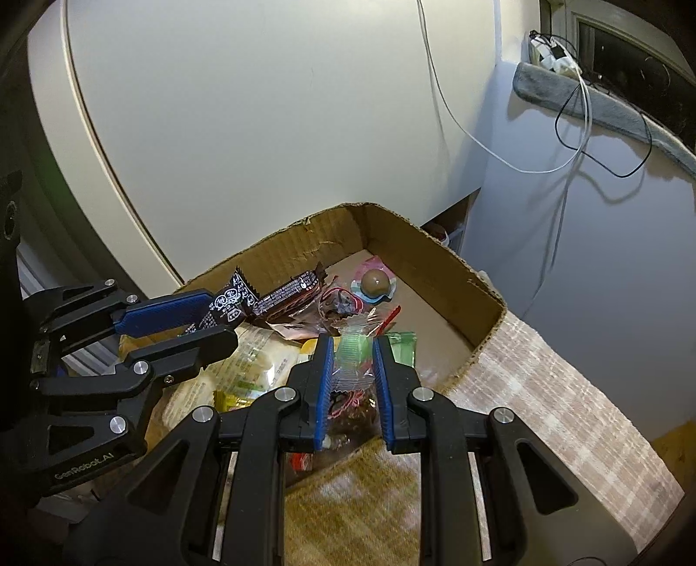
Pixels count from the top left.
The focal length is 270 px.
Length of the straight line joining pixel <253, 232> and pixel <272, 161> in mm? No need to be exact.

82 mm

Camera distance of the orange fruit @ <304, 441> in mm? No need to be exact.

This image doesn't seem to have an orange fruit in it.

Find the box. Give the pixel, then the depth in mm.

<440, 257>, 193 mm

Tell me: pixel <503, 146> or the black packet @ <237, 300>, which is nearer the camera?

The black packet @ <237, 300>

Tell me if pixel <230, 243> is nearer to the camera than 100 mm. Reply YES or NO.

NO

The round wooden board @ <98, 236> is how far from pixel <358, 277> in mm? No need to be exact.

I don't see a round wooden board.

